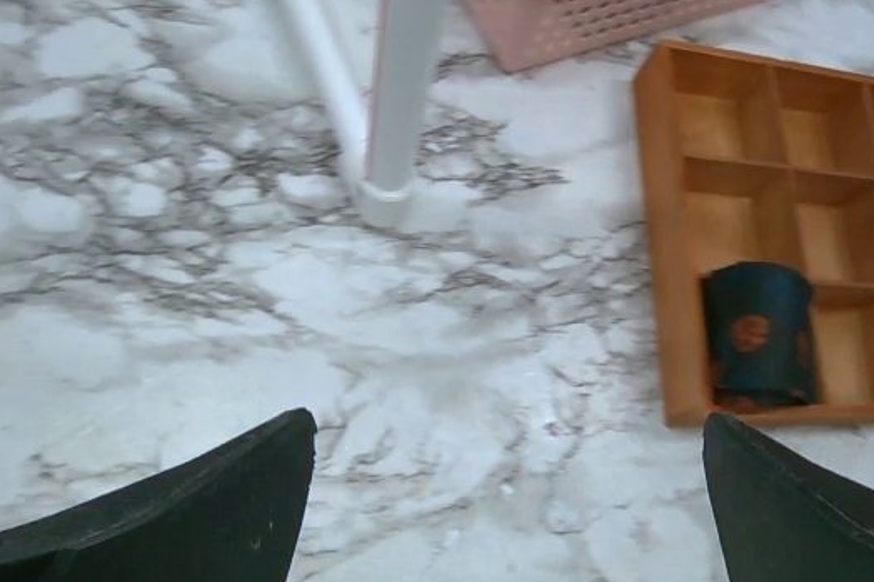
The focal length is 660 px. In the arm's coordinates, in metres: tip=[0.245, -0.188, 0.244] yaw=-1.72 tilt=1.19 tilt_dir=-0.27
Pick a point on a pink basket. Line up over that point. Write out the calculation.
Pink basket: at (529, 24)
Going straight down, the gripper lands at: (400, 495)
Error right in the image ≈ 0.054 m
Error up in the image ≈ 0.284 m
Image right, in the arm's axes = (cos(yaw), sin(yaw)) = (cos(-1.72), sin(-1.72)) = (-0.149, -0.989)
Image up, in the arm's axes = (-sin(yaw), cos(yaw)) = (0.989, -0.149)
Move = error right × image right + error up × image up = 0.054 × (-0.149, -0.989) + 0.284 × (0.989, -0.149) = (0.273, -0.096) m
New position = tip + move = (0.245, -0.188) + (0.273, -0.096) = (0.518, -0.284) m
Distance to move = √(0.273² + (-0.096)²) = 0.289 m
Lined up before moving (within 0.02 m)? 0.289 ≥ 0.02, so no
